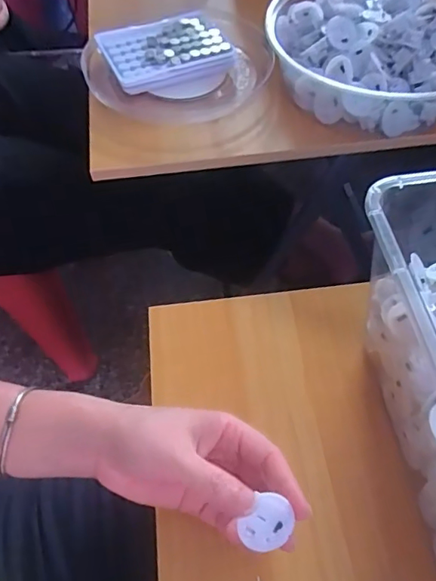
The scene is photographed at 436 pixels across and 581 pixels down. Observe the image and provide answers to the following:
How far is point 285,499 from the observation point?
0.876 feet

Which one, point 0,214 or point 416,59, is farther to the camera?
point 0,214

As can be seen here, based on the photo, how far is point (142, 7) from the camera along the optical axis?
30.34 inches

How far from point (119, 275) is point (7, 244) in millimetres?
430

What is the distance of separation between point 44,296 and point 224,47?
0.628 metres

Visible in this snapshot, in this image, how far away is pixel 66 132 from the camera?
2.489 feet

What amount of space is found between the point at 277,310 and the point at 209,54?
31.0 cm

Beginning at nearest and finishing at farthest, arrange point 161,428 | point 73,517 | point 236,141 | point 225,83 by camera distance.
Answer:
1. point 161,428
2. point 73,517
3. point 236,141
4. point 225,83

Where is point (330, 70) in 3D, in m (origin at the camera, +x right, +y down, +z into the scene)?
(0.115, -0.220, 0.495)

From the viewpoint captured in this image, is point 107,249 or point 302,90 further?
point 107,249

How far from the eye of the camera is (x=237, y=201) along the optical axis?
692 mm

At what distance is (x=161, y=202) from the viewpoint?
0.681 metres

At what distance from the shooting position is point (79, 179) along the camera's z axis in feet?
2.214

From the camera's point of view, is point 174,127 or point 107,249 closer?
point 174,127

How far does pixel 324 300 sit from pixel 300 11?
0.335m

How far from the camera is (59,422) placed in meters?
0.301

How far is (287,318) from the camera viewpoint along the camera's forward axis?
41.9 cm

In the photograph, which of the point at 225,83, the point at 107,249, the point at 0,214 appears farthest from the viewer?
the point at 107,249

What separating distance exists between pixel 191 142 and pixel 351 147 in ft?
0.537

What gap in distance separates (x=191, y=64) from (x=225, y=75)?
3.8 centimetres

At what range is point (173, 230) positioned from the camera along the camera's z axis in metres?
0.721

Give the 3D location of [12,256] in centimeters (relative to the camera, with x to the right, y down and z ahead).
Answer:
(-27.7, -4.4, 70.3)

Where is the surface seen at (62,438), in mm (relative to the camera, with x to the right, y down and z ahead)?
(-93, 90, 299)
